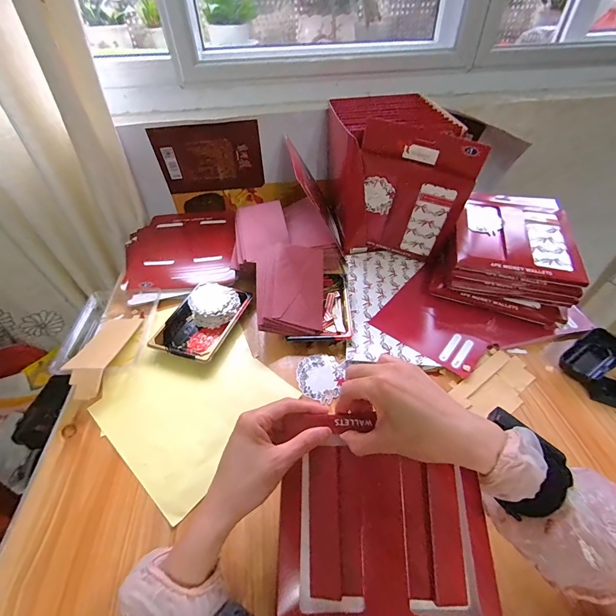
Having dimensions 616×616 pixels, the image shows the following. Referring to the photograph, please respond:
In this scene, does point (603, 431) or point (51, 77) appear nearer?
point (603, 431)

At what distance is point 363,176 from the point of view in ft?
1.895

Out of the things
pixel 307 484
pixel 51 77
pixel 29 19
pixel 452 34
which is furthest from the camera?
pixel 452 34

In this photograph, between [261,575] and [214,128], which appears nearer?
[261,575]

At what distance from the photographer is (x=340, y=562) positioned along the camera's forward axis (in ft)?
1.011

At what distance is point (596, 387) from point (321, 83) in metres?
0.773

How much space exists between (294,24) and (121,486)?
1.276 metres

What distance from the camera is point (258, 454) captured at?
31.0cm

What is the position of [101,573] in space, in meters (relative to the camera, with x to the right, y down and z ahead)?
(-0.212, 0.273, 0.342)

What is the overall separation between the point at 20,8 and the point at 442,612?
90.5 cm

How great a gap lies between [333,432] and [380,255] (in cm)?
44.9

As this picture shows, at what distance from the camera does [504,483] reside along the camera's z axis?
0.260 m

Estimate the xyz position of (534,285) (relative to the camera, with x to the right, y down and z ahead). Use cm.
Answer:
(36.2, -3.6, 52.0)

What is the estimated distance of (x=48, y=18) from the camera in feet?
1.633

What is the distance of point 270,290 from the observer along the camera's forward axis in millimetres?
545

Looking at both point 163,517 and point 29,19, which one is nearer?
point 163,517

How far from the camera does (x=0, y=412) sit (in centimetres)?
95.3

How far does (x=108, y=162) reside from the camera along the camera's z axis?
666mm

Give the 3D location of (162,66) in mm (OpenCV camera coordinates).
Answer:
(-308, -512, 693)

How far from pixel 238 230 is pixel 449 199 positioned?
1.275 ft

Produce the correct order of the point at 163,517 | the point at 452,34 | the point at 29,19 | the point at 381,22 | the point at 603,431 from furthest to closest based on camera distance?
the point at 381,22, the point at 452,34, the point at 29,19, the point at 603,431, the point at 163,517

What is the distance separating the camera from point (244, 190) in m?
0.831

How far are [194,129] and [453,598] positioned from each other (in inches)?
33.58
